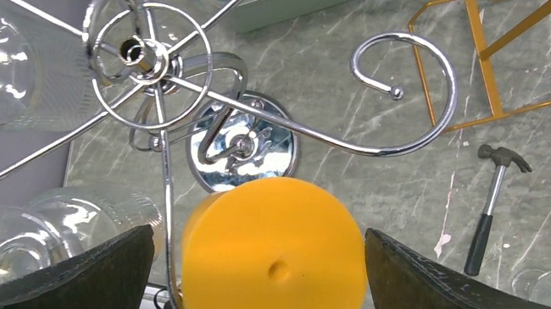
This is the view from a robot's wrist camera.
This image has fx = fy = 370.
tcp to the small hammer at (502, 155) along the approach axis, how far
~9.7 in

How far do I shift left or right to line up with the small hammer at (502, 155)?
Right 11.5 in

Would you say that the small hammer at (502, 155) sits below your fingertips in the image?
No

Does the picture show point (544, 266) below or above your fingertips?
Below

